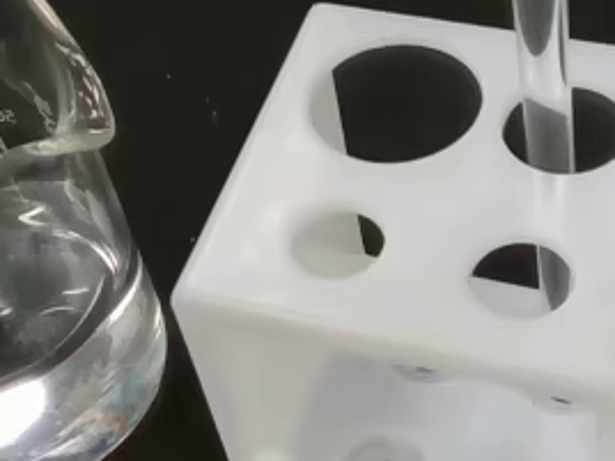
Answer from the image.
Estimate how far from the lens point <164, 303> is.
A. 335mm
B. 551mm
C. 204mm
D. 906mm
A
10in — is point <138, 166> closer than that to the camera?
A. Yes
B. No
B
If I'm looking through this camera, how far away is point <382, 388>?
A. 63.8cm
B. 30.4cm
B
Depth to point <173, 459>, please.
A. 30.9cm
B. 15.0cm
A
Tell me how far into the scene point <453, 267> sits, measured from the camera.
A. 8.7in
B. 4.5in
A
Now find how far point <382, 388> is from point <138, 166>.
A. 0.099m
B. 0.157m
A
